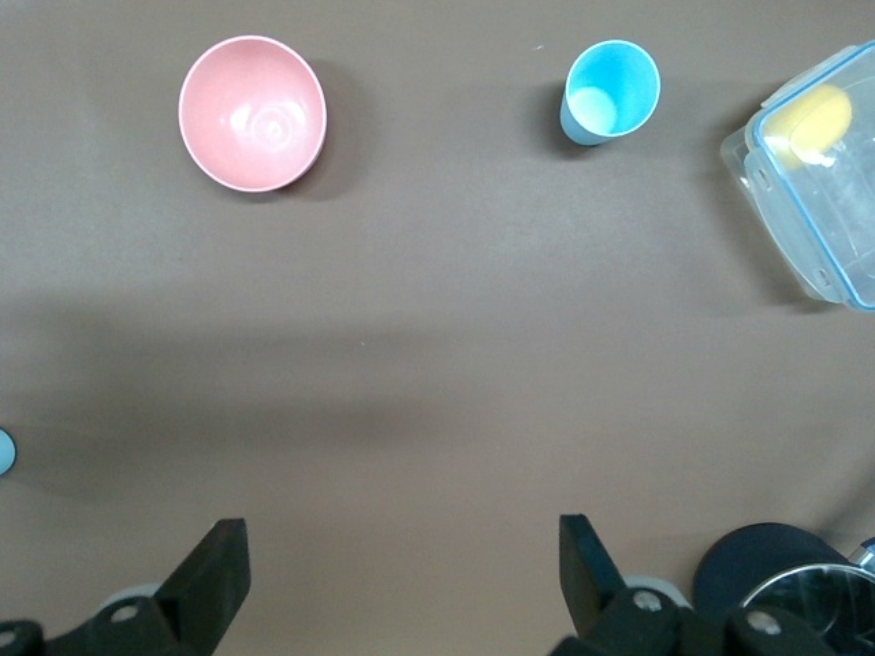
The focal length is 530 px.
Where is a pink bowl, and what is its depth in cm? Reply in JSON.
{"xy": [253, 116], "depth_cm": 50.7}
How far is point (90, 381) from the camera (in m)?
0.564
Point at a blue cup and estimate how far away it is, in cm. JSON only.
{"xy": [611, 85], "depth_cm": 48.8}
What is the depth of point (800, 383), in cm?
53.5
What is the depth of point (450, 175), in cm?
52.2
